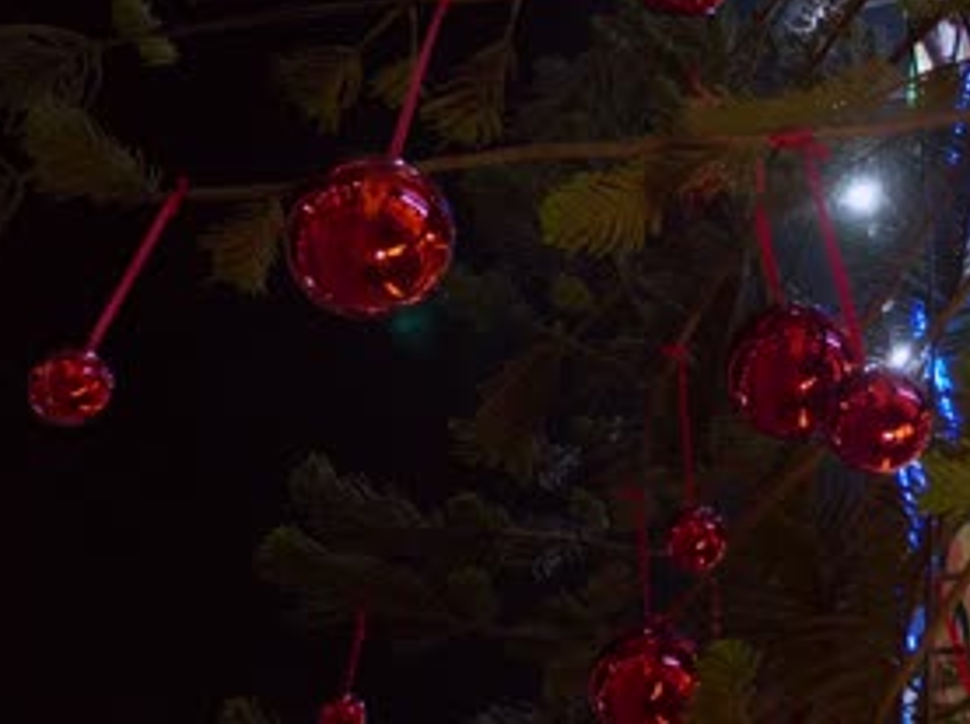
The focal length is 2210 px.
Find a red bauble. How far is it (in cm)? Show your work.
Pixel: (369, 239)
Endpoints: (295, 274), (446, 204)
Size in the image = √((446 - 295)² + (274 - 204)²) = 166 px
Real size ≈ 8.2 cm
Distance from the camera = focal length × real size / size in the image = 2210 × 8.2 / 166 = 109.2 cm
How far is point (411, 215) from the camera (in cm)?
110.0
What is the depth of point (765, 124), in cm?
101.1
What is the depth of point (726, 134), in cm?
101.5
